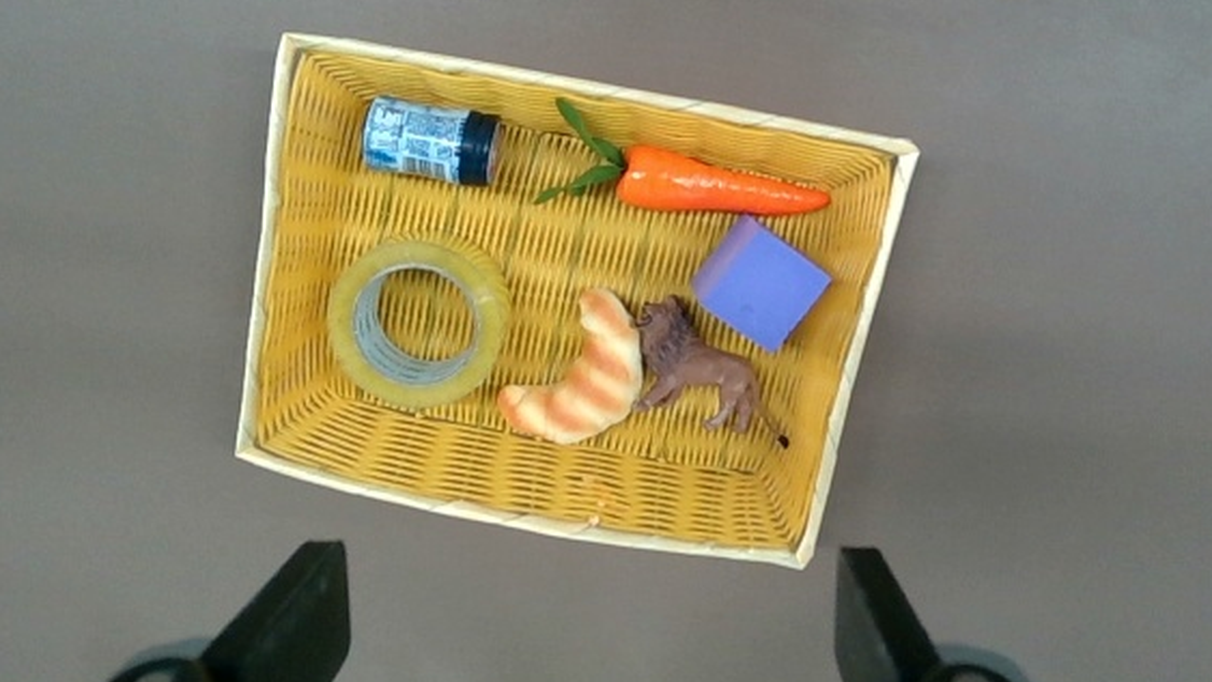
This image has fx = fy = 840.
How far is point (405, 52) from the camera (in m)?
0.490
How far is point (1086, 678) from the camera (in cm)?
64.8
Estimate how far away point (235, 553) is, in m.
0.618
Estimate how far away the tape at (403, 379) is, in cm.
53.8
